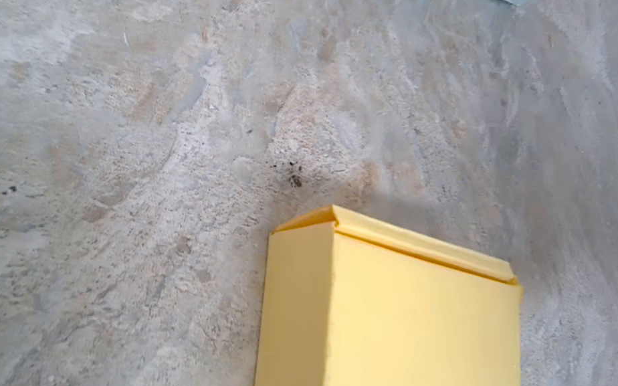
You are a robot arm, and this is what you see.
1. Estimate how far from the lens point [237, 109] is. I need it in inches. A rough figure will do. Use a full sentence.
From the lens, point [237, 109] is about 7 in away.
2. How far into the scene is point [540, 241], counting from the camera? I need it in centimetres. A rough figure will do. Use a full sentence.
From the viewpoint of this photo, point [540, 241] is 32 cm away.
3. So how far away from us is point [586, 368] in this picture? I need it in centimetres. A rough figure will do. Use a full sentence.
From the lens, point [586, 368] is about 33 cm away.
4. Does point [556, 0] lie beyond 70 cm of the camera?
No.
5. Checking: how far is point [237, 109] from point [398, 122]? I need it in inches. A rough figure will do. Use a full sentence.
A straight line from point [237, 109] to point [398, 122] would be 4 in long.
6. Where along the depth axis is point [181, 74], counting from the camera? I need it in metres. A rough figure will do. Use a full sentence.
Point [181, 74] appears at a camera distance of 0.17 m.
